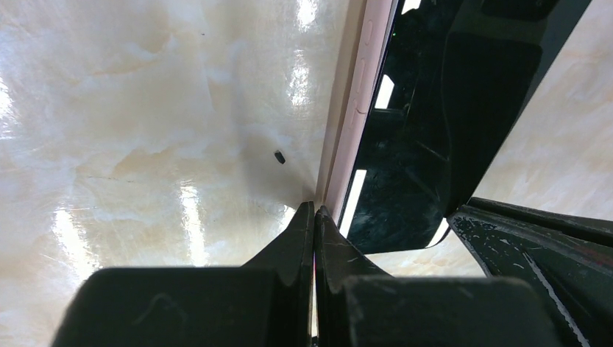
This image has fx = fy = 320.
The estimated depth of the spot at x=53, y=159 from the camera is 99 mm.
The estimated depth of the spot at x=240, y=51 from the camera is 99 mm.
The estimated depth of the spot at x=229, y=177 from the camera is 127 mm.
The estimated depth of the spot at x=12, y=153 from the camera is 95 mm.
The estimated depth of the spot at x=440, y=228 from the camera is 162 mm.
The estimated depth of the spot at x=34, y=290 from the camera is 128 mm.
The distance between the lens and the spot at x=216, y=119 is 110 mm.
The vector from the spot at x=216, y=119 to the spot at x=53, y=159 has a length of 51 mm.
